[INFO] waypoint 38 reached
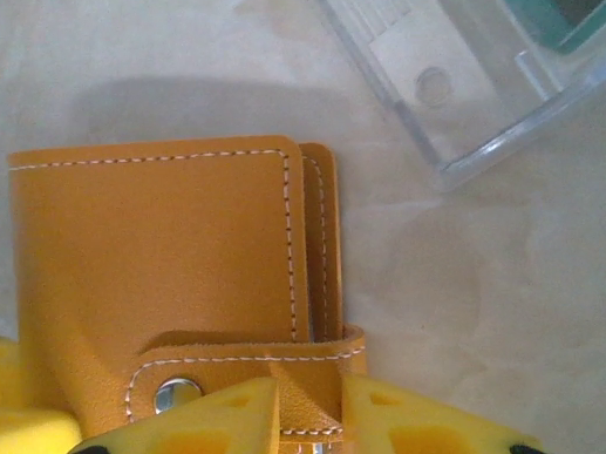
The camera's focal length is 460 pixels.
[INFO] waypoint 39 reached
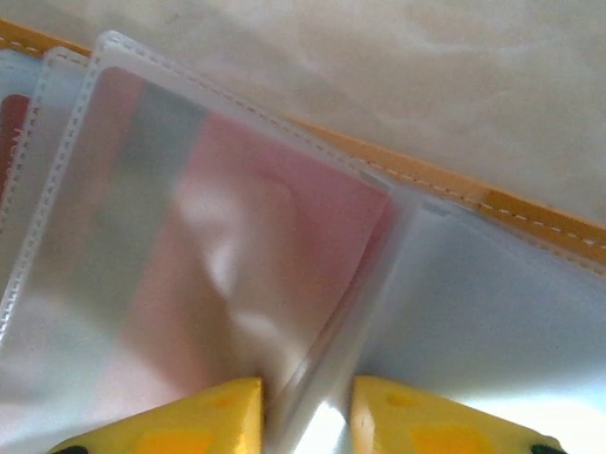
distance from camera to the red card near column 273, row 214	8.0 cm.
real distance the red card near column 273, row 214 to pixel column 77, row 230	3.5 cm.
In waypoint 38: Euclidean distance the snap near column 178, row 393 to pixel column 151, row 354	0.9 cm.
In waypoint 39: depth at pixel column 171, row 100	7.7 cm.
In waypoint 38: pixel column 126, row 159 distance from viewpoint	9.4 cm.
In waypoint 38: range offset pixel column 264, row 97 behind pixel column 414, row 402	3.1 cm.
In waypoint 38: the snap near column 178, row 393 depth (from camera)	9.1 cm.
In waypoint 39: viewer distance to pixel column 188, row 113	7.7 cm.
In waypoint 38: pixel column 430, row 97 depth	9.2 cm.
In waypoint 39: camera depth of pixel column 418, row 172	8.4 cm.
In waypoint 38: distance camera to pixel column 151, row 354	9.2 cm.
